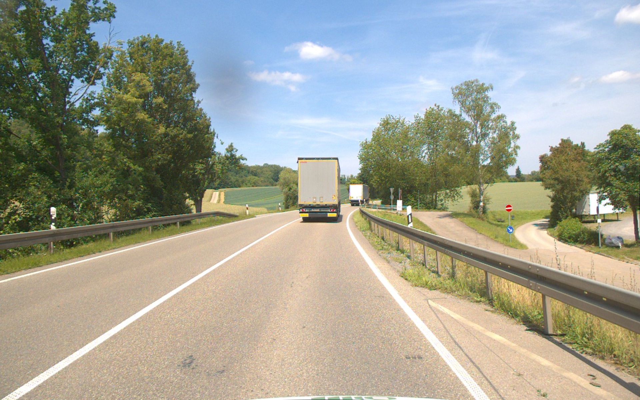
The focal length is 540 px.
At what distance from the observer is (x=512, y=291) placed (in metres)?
7.55

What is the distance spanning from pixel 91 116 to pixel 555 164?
4836cm

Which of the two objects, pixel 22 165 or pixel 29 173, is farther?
pixel 22 165

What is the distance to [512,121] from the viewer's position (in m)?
60.2

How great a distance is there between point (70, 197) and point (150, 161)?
7.92 metres

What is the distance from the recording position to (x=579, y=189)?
5925 cm

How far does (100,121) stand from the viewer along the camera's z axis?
28.2 metres

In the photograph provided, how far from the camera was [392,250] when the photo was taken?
16.2m

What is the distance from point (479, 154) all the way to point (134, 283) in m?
56.8

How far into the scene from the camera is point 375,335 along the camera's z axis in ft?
20.0

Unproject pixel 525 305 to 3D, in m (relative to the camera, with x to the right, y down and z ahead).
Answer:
(2.63, 1.36, 7.05)

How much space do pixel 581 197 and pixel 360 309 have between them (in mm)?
70306

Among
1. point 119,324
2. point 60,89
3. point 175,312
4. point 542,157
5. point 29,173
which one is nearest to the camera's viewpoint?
point 119,324

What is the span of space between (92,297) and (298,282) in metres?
3.48

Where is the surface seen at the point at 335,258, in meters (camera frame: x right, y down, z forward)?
(0.28, 1.55, 14.09)

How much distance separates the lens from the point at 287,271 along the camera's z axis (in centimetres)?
1132

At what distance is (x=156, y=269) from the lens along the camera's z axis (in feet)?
39.0

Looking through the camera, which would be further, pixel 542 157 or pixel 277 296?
pixel 542 157

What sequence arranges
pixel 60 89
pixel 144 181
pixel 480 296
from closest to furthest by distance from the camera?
1. pixel 480 296
2. pixel 60 89
3. pixel 144 181

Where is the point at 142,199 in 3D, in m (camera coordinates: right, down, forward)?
(-10.00, 0.16, 29.45)

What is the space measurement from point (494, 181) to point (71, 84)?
4917cm

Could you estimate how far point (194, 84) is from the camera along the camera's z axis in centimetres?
3204

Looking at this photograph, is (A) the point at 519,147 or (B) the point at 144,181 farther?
(A) the point at 519,147
